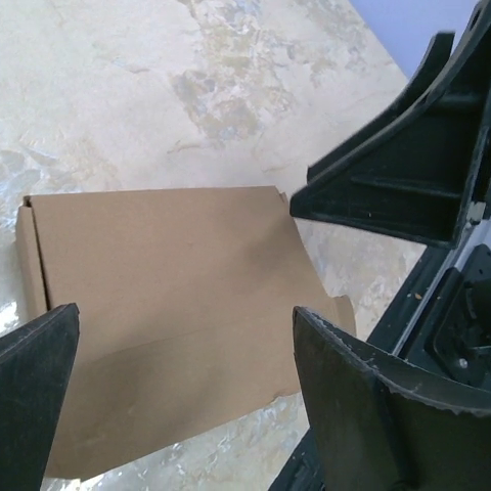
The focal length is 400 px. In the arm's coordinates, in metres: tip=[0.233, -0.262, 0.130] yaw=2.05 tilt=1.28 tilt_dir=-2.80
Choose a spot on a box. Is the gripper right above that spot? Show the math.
Box: at (186, 280)
Where the gripper would land: (134, 343)
Offset right in the picture ≈ 0.029 m
Offset up in the picture ≈ 0.038 m
Picture right, in the arm's axes = (cos(yaw), sin(yaw)) = (cos(2.05), sin(2.05)) = (-0.461, 0.887)
Picture up, in the arm's axes = (-sin(yaw), cos(yaw)) = (-0.887, -0.461)
Move = offset right · picture right + offset up · picture up = 0.029 · (-0.461, 0.887) + 0.038 · (-0.887, -0.461) = (-0.047, 0.008) m
Goal = tip + move = (0.233, -0.262) + (-0.047, 0.008) = (0.186, -0.254) m
Distance to move = √((-0.047)² + 0.008²) = 0.048 m
Lined up (within 0.02 m)? 0.048 ≥ 0.02, so no
